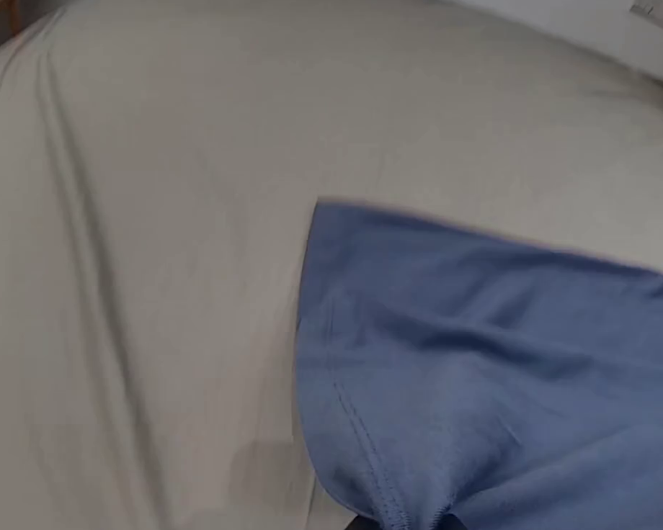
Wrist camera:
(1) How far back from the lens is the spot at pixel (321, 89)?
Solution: Approximately 53.4 centimeters.
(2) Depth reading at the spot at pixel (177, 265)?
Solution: Estimated at 31.0 centimeters.
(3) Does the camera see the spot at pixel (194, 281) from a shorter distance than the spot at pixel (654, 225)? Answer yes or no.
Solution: yes
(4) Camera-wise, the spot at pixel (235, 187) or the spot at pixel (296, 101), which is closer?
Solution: Going with the spot at pixel (235, 187).
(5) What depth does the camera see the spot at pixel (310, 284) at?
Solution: Its depth is about 30.5 centimeters.
